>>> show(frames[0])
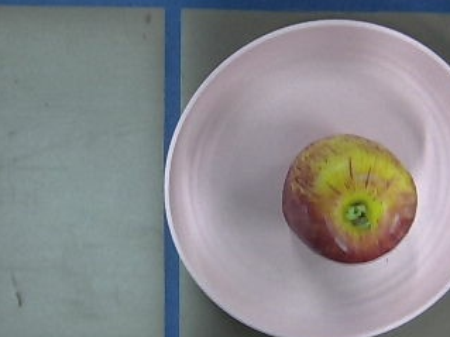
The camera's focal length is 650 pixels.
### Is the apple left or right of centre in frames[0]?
right

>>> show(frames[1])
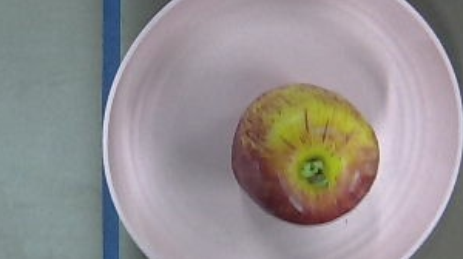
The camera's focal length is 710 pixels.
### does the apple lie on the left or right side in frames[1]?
right

